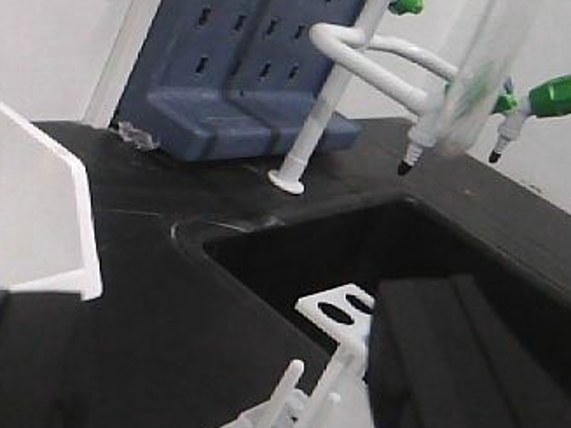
**Question:** Work out how far the point at 397,219 is from the camera's viewpoint. Give it in inches.
**Answer:** 44.7 inches

**Question:** Length of the straight line joining the point at 542,348 and the point at 397,219? Give it in inches.
**Answer:** 9.0 inches

**Question:** Need depth of the point at 124,304 from the camera. Give it in inches.
**Answer:** 24.1 inches

**Question:** Please verify whether the lens is less than 27 inches from the point at 542,348.
**Answer:** no

